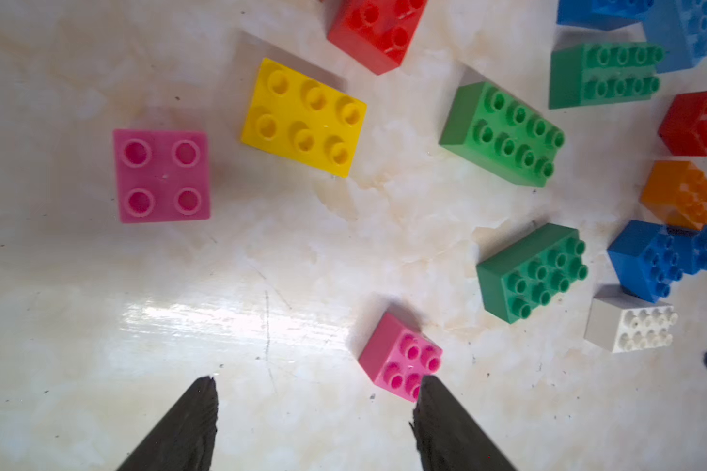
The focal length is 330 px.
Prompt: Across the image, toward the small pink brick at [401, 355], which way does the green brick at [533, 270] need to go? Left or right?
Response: left

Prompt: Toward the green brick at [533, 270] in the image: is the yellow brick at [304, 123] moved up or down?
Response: down

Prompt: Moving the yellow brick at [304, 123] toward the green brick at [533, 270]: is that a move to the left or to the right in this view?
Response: right

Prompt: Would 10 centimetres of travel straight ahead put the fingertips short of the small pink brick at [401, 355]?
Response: no

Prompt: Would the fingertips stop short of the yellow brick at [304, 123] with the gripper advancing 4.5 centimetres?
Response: yes

